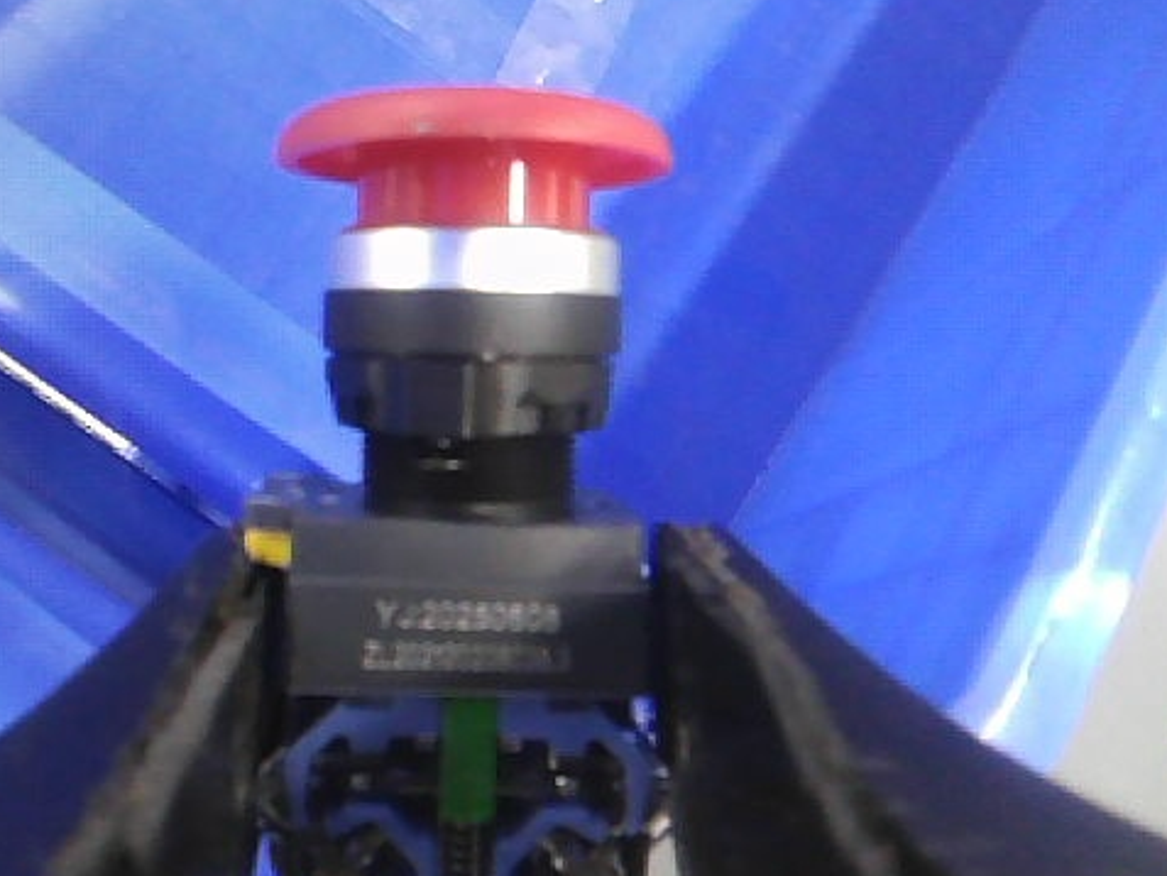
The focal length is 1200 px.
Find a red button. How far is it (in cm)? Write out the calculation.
Location: (453, 157)
Opposite edges: (277, 154), (671, 159)
Apparent size = √((671 − 277)² + (159 − 154)²) = 394 px
Real size ≈ 3.7 cm
Depth = focal length × real size / apparent size = 1200 × 3.7 / 394 = 11.3 cm
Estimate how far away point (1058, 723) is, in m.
0.172
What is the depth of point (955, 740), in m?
0.076
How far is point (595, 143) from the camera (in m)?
0.107
